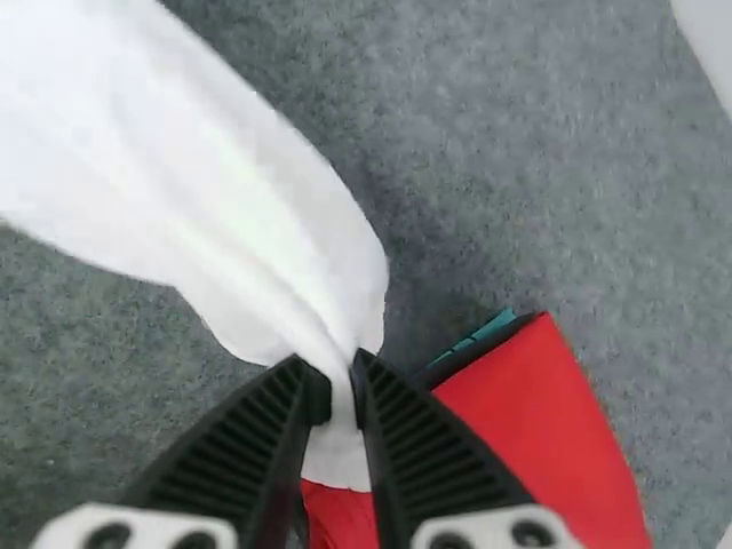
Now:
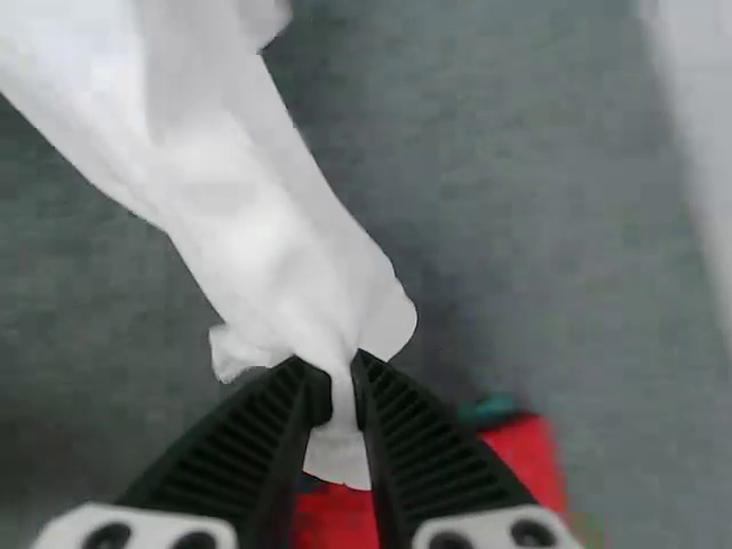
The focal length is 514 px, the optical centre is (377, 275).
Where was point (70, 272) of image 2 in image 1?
[27, 304]
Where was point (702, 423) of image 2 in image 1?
out of view
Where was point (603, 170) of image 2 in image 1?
[576, 16]
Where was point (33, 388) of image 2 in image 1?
[36, 427]
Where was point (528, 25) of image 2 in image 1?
out of view
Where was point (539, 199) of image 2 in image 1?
[510, 72]
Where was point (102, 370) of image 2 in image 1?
[97, 390]
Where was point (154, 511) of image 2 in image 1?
on the gripper
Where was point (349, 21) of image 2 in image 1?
out of view
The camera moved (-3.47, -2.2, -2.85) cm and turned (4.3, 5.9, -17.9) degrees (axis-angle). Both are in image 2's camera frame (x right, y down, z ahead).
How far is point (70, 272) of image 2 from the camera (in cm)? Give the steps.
Match in image 1: (27, 304)
Lens distortion: small
Corrected for the turn = (27, 304) rotated by (-4.3, -5.9, 17.9) degrees = (-53, 219)
Shift in x = -53 - 70 = -123 px
Pixels from centre = -53 - 377 = -430 px
Depth = (focal length × move right - pixels from centre × move ahead) / shift = (514 × (-3.47) - (-430) × (-2.85)) / (-123) = (-1783.58 - 1225.5) / (-123) = -3009.08 / (-123) = 24.5 cm
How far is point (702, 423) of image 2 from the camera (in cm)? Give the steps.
Match in image 1: out of view, so can't triangulate
Estimated depth ≈ 49.6 cm
